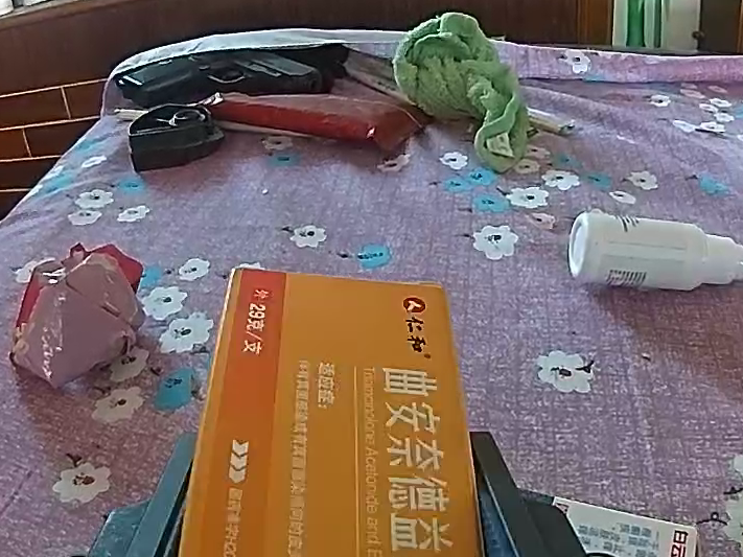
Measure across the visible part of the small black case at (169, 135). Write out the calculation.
Real span ≈ 6.4 cm
Edges: (128, 144), (218, 126)
Apparent span = √((218 − 128)² + (144 − 126)²) = 92 px
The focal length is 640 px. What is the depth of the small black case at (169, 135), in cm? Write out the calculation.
Distance from the camera = focal length × real span ÷ apparent span = 640 × 6.4 ÷ 92 = 44.5 cm
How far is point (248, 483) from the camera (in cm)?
9.4
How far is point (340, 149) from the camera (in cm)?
42.1
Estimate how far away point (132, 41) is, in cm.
76.7
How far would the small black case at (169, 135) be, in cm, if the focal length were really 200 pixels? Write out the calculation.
Distance from the camera = focal length × real span ÷ apparent span = 200 × 6.4 ÷ 92 = 13.9 cm
